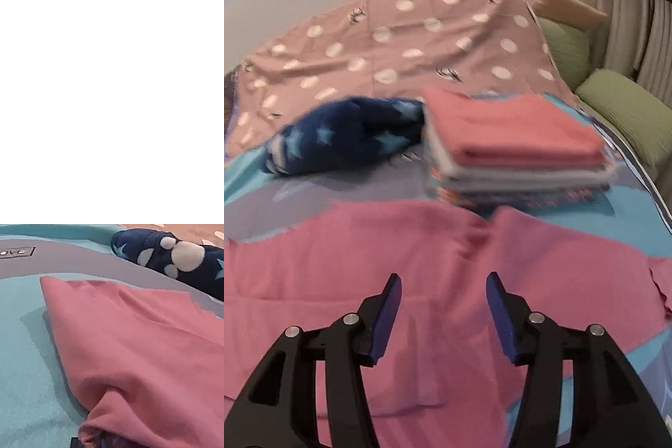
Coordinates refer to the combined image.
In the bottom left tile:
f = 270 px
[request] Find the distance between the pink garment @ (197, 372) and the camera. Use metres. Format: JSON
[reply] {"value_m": 0.188}
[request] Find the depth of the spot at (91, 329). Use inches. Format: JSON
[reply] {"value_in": 7.1}
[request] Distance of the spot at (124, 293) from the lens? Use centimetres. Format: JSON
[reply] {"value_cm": 24.9}
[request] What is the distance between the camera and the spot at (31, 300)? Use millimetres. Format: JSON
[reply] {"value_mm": 237}
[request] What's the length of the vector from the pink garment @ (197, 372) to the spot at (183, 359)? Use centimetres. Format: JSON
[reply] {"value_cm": 1.4}
